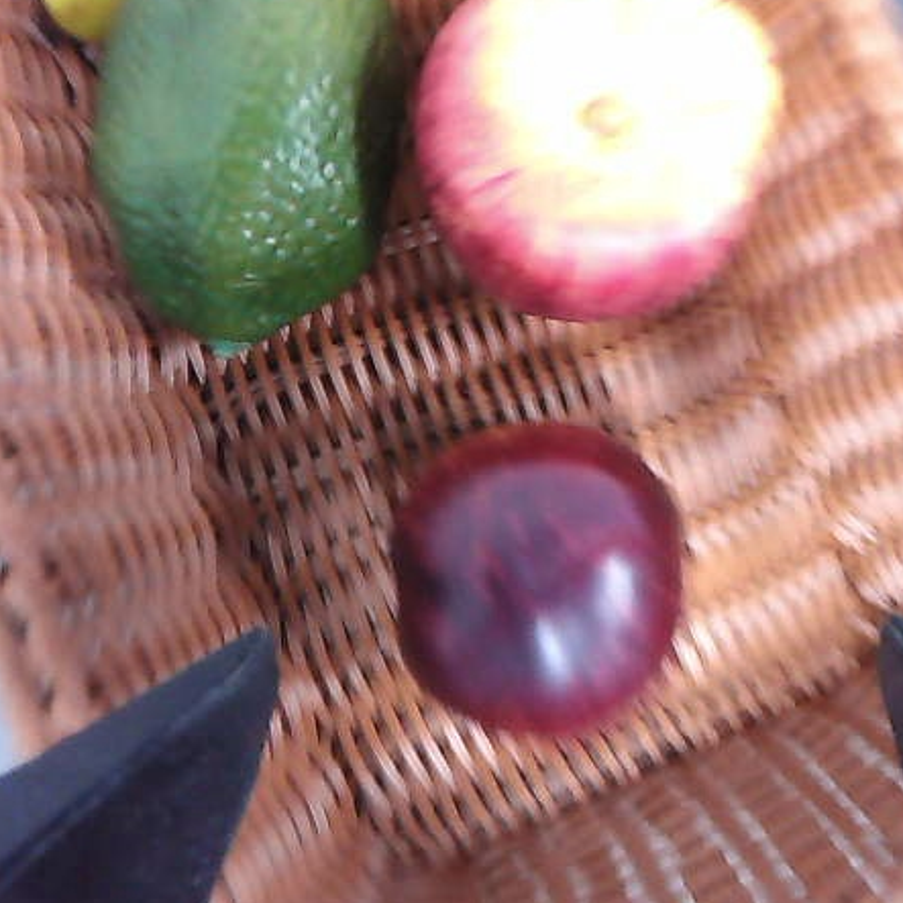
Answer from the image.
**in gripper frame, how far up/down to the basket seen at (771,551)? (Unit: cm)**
You'd move 3.7 cm down.

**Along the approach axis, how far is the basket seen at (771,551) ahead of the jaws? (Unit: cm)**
Roughly 9.7 cm.

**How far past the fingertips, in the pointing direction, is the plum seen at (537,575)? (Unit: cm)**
3.4 cm ahead.

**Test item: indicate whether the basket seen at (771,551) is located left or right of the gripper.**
I'm going with right.

